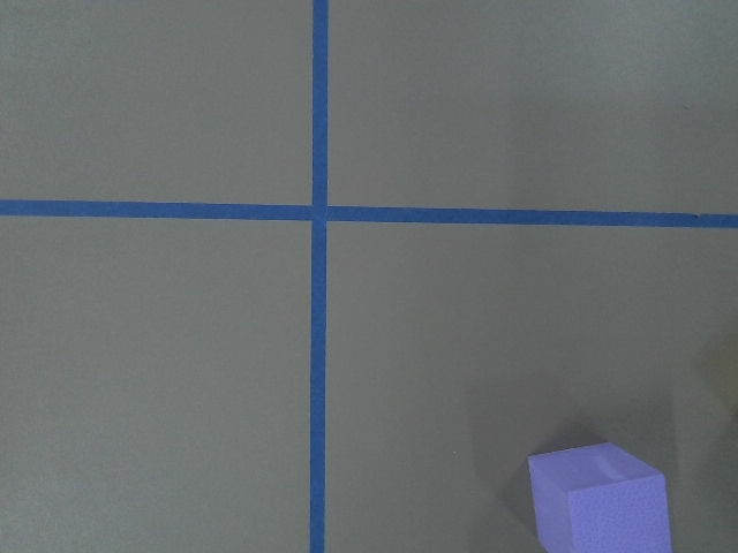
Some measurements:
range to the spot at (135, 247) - 34.5 centimetres
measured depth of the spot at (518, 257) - 36.8 centimetres
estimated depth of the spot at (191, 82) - 34.6 centimetres
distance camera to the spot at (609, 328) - 37.4 centimetres
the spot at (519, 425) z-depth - 37.0 centimetres
